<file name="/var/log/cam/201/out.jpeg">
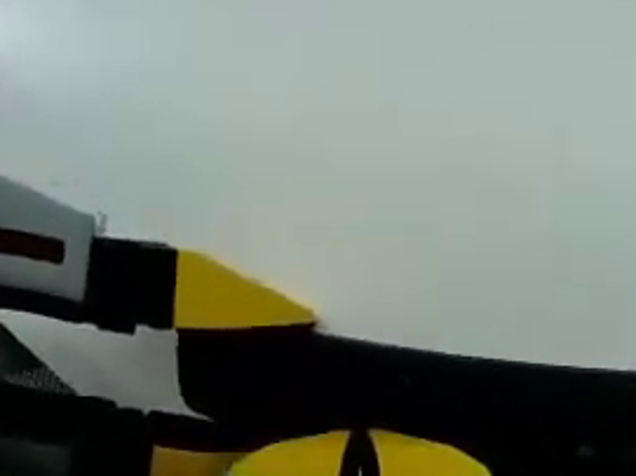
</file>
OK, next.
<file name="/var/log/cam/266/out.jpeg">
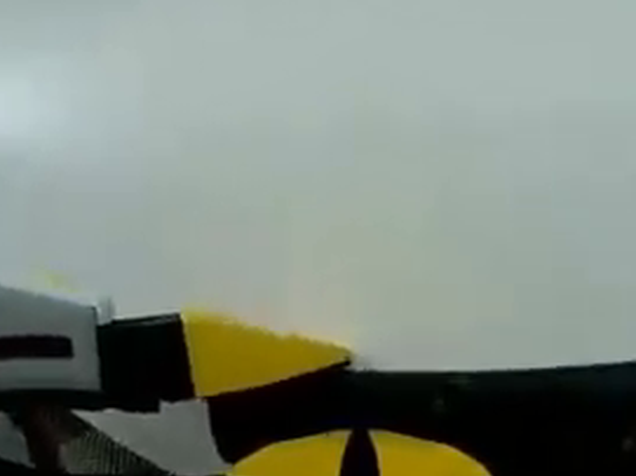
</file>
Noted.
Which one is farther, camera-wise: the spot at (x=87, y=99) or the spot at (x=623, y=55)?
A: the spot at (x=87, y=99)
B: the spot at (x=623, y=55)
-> A
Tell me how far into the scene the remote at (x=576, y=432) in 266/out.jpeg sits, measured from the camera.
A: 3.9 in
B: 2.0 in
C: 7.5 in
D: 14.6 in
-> A
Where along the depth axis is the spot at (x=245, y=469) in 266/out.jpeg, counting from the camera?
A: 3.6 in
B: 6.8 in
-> A
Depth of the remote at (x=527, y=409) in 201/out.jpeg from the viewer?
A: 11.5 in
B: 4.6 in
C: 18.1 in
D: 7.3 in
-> B
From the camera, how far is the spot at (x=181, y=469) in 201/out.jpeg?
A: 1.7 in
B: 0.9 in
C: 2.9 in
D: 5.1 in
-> D
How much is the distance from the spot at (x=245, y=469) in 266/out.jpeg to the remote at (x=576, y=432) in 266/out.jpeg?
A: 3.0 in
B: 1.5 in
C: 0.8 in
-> A
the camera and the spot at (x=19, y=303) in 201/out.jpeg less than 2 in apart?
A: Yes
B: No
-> B
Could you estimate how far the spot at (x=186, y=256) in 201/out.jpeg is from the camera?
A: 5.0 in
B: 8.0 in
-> A
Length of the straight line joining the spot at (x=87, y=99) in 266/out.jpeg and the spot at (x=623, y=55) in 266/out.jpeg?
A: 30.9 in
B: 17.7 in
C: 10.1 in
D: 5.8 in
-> C
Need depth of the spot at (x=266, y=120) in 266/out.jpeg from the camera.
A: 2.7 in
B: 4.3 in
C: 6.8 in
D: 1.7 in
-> C
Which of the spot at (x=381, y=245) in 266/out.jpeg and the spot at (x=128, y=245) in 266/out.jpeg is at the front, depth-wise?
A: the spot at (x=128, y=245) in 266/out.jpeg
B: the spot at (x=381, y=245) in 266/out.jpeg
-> B
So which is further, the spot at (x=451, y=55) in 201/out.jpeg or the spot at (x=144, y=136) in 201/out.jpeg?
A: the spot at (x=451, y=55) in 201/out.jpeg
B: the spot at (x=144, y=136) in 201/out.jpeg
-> B
